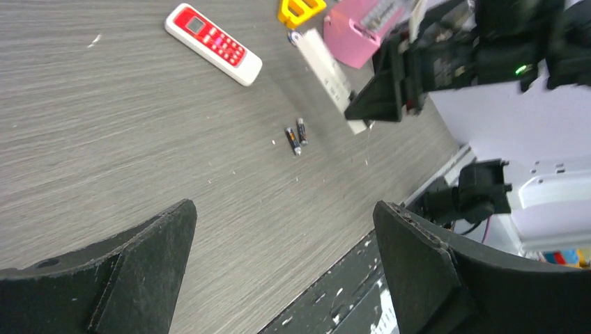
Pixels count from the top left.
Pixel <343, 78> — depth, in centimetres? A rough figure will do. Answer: 41 centimetres.
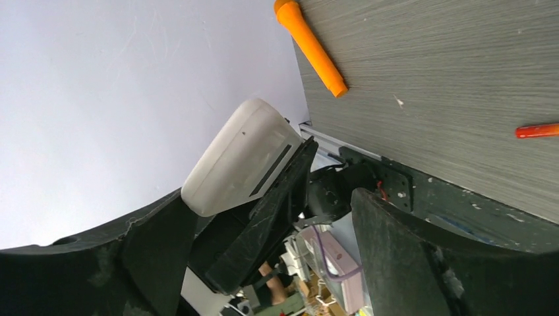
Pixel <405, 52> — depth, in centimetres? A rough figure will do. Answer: 35 centimetres.
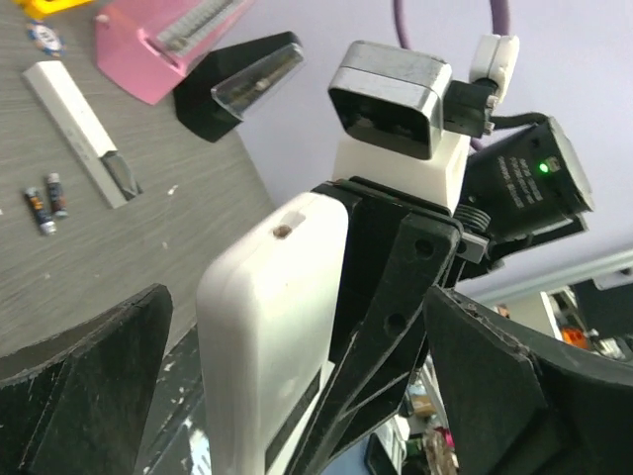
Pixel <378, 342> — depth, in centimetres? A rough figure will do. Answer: 17 centimetres.
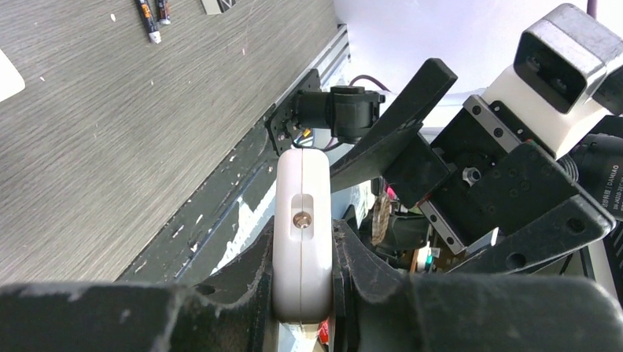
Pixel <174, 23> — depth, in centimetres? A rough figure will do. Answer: 34 centimetres.
